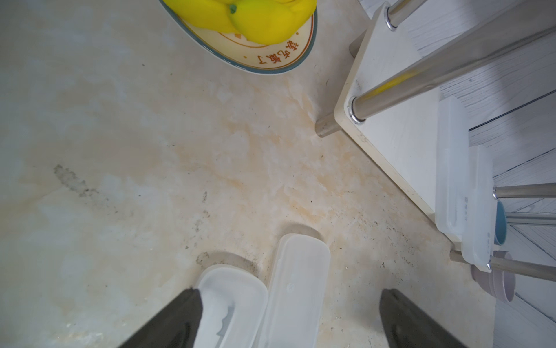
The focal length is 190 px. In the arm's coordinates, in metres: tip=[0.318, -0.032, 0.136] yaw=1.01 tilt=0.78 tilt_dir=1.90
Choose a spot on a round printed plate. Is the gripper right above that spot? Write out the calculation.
Round printed plate: pixel (255, 58)
Spot straight below the gripper: (221, 249)
Error right in the picture ≈ 0.026 m
Error up in the picture ≈ 0.196 m
Picture right, in the arm's axes = (cos(yaw), sin(yaw)) = (cos(1.01), sin(1.01)) = (0.532, 0.847)
Picture up, in the arm's axes = (-sin(yaw), cos(yaw)) = (-0.847, 0.532)
Move = error right × picture right + error up × picture up = 0.026 × (0.532, 0.847) + 0.196 × (-0.847, 0.532) = (-0.152, 0.126) m
Goal = tip + move = (0.318, -0.032) + (-0.152, 0.126) = (0.166, 0.094) m
Length of the move = √((-0.152)² + 0.126²) = 0.197 m
Lined up (within 0.02 m)? 0.197 ≥ 0.02, so no
